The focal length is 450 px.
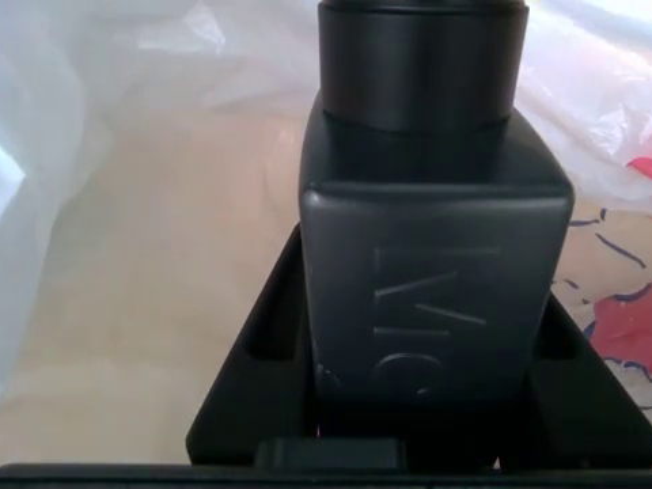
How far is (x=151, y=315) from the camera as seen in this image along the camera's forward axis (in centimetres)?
20.9

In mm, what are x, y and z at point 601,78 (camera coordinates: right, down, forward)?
(89, -54, 136)

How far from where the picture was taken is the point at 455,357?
68mm

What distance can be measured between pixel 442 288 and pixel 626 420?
1.50 inches

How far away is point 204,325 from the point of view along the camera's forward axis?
0.20 meters

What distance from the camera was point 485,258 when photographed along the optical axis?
0.190 ft

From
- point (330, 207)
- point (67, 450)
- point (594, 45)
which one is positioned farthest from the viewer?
point (67, 450)

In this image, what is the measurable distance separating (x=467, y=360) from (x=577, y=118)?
113 millimetres

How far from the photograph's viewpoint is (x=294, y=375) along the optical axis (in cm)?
7.6

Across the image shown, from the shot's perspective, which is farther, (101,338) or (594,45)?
(101,338)

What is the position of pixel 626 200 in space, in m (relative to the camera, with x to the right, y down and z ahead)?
(0.104, -0.015, 0.144)

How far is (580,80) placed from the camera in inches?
5.44

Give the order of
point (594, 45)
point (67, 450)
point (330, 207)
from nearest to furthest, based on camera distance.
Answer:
point (330, 207) → point (594, 45) → point (67, 450)

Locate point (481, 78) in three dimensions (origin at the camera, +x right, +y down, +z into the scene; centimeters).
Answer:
(2.2, -2.4, 6.1)

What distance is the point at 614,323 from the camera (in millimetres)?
152

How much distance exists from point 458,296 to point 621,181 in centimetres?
11.8

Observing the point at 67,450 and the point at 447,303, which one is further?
the point at 67,450

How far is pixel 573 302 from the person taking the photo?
0.531 ft

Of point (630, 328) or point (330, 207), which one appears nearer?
point (330, 207)

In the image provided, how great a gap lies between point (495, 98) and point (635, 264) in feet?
0.46

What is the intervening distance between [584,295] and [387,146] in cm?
13.9

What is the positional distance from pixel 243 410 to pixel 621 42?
15.3 cm

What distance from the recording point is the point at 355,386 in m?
0.07
